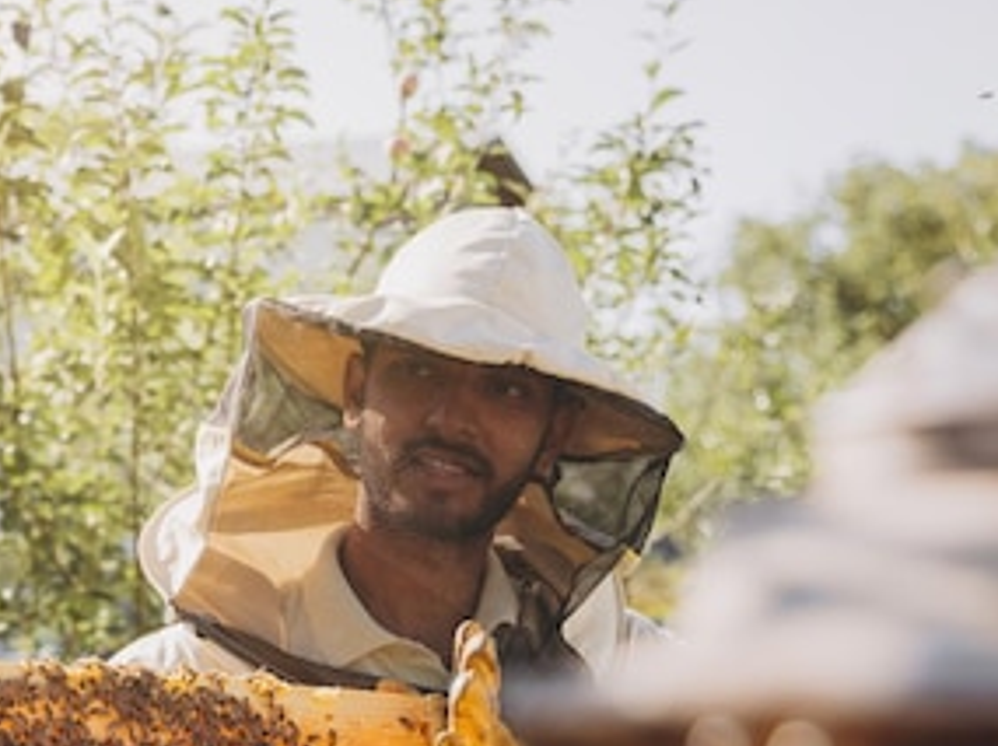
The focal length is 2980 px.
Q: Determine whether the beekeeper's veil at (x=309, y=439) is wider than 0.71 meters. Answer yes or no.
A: no
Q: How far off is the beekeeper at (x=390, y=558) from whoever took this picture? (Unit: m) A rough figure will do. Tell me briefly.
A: 2.4 meters from the camera.
